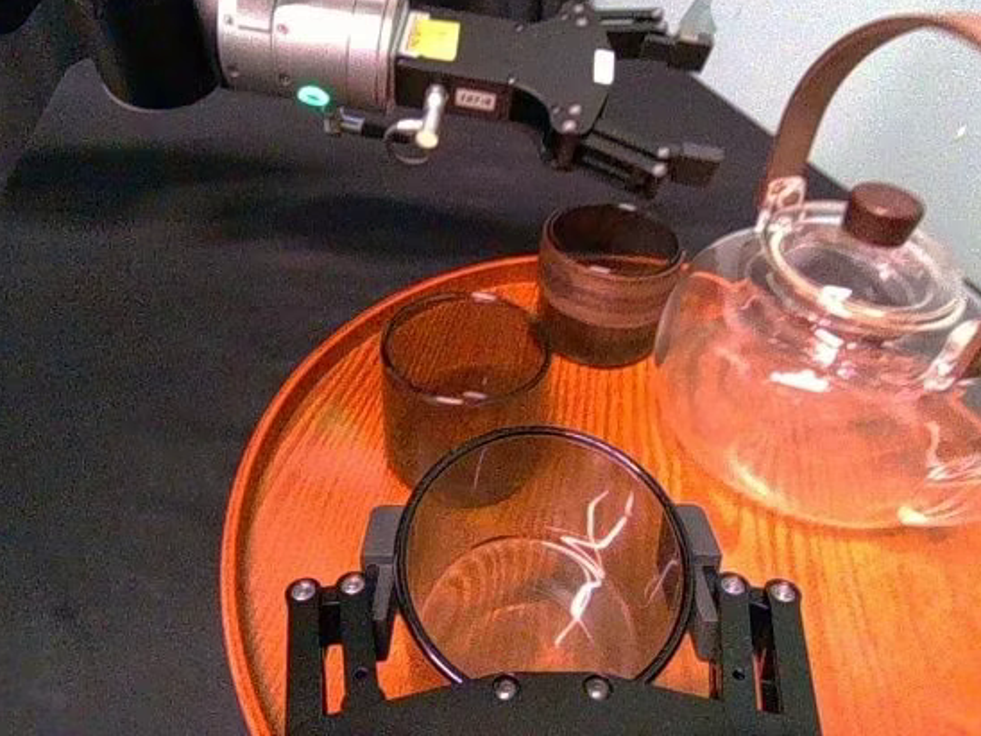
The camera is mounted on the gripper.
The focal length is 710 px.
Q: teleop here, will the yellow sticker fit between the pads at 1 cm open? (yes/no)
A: No.
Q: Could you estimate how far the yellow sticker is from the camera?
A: 31.7 cm from the camera.
